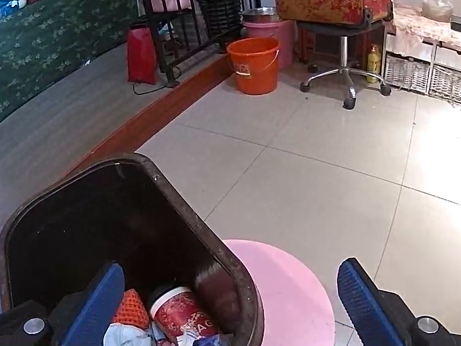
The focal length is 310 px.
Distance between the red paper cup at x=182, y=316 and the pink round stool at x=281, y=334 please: ~161 mm
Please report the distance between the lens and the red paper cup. ~415 mm
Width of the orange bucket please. ~258 mm
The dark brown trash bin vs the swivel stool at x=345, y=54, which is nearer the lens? the dark brown trash bin
